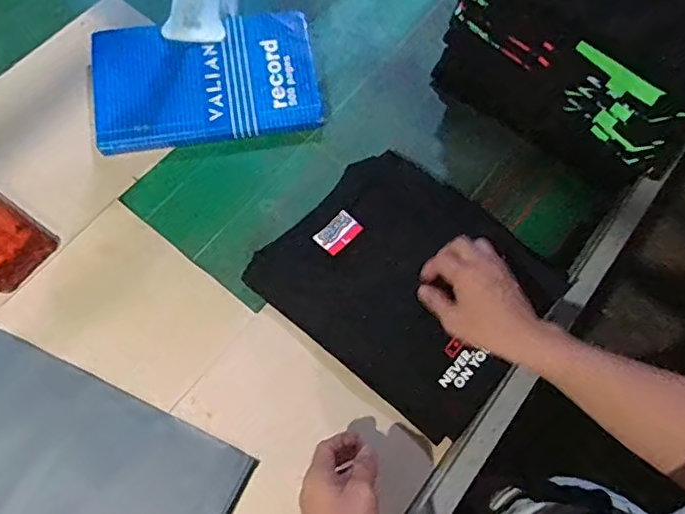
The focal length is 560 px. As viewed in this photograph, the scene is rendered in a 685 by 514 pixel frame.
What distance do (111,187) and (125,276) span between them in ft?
0.390

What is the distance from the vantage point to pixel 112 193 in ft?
2.235

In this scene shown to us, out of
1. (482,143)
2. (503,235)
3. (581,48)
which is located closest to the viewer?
(581,48)

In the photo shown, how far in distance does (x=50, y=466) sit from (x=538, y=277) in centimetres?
56.0

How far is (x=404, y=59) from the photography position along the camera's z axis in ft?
2.565

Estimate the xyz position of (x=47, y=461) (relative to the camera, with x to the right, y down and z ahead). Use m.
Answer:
(-0.304, 0.211, 0.579)

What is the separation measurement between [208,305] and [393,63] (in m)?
0.421

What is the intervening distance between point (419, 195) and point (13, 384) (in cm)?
49.6

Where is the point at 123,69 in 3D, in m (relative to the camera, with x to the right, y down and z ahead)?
(-0.283, -0.243, 0.725)

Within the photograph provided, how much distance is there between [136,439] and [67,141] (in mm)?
387

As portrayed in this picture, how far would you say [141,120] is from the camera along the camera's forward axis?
0.709 meters

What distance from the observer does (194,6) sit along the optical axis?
0.726 metres

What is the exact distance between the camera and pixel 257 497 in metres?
0.567

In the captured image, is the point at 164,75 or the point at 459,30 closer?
the point at 459,30

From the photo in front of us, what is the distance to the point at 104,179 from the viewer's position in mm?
689

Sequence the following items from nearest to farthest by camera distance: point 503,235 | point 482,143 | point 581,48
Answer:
point 581,48, point 503,235, point 482,143

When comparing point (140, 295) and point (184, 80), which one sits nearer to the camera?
point (140, 295)

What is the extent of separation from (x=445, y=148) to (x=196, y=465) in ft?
1.584

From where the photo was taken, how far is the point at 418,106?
749mm

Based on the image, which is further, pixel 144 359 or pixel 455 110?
pixel 455 110

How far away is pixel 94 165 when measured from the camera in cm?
69.7

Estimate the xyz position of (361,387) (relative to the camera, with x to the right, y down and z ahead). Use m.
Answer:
(0.021, 0.141, 0.603)

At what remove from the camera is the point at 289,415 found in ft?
1.952
